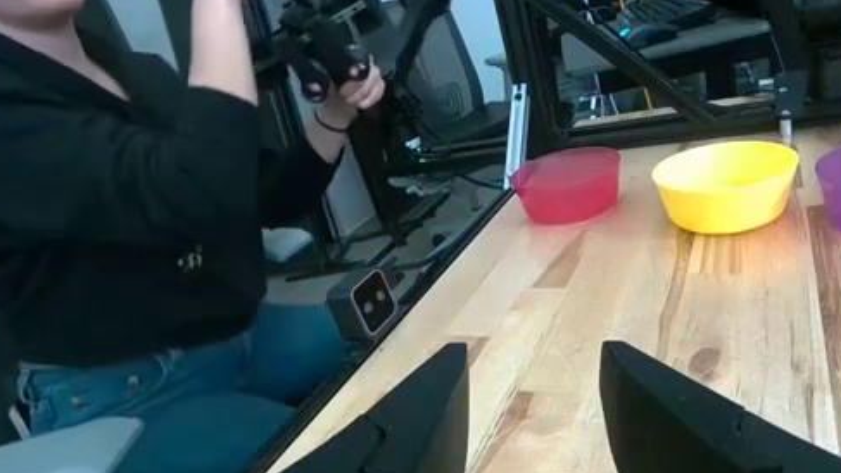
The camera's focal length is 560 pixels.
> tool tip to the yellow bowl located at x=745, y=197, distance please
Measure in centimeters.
39.9 centimeters
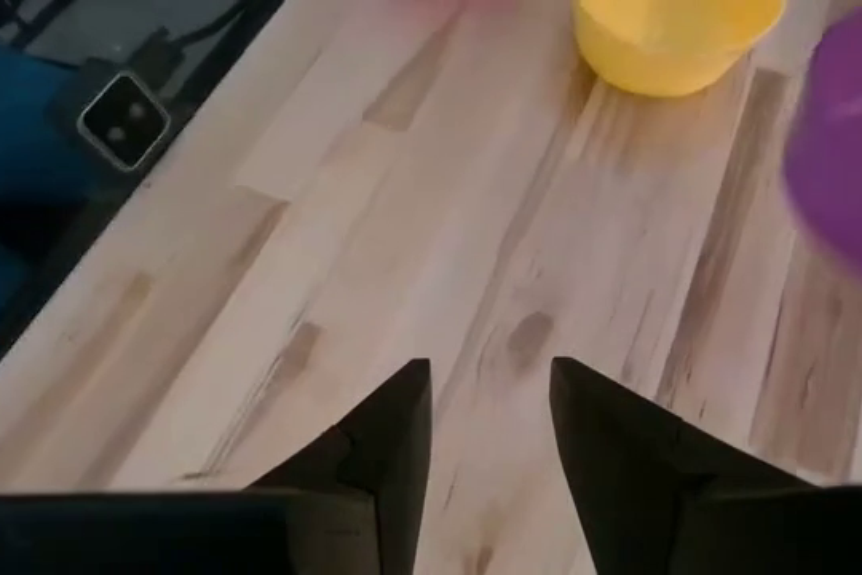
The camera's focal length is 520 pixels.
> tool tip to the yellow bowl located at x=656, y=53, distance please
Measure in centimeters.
24.4 centimeters
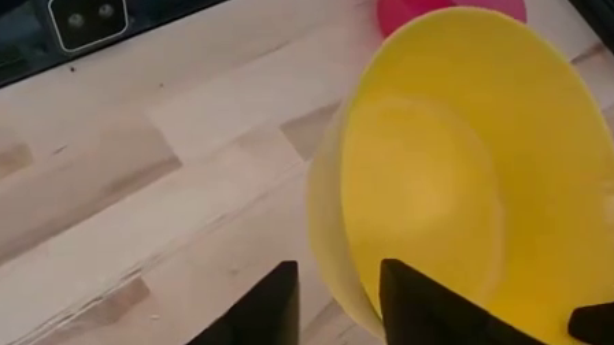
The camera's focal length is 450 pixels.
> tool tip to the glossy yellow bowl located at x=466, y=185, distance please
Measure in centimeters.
10.1 centimeters
